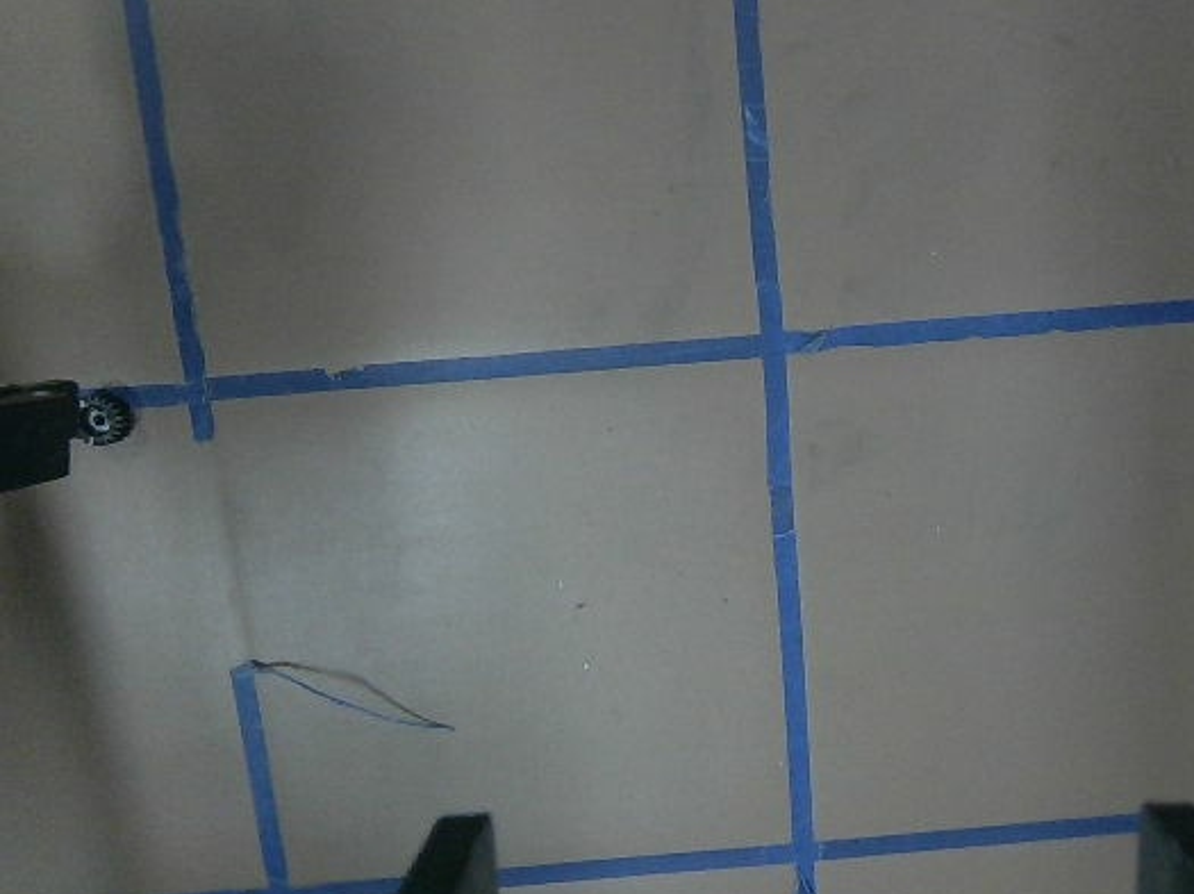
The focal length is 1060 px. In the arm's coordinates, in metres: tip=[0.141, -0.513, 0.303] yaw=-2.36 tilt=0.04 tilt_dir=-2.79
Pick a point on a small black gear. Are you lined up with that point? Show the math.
Small black gear: at (108, 417)
Going straight down, the gripper lands at: (737, 502)
Error right in the picture: about -0.263 m
Error up in the picture: about 0.046 m
Picture right, in the arm's axes = (cos(yaw), sin(yaw)) = (cos(-2.36), sin(-2.36)) = (-0.710, -0.704)
Picture up, in the arm's axes = (-sin(yaw), cos(yaw)) = (0.704, -0.710)
Move = error right * picture right + error up * picture up = -0.263 * (-0.710, -0.704) + 0.046 * (0.704, -0.710) = (0.219, 0.152) m
Target = tip + move = (0.141, -0.513) + (0.219, 0.152) = (0.360, -0.361) m
Distance to move = sqrt(0.219^2 + 0.152^2) = 0.267 m
Lined up (within 0.02 m)? 0.267 >= 0.02, so no
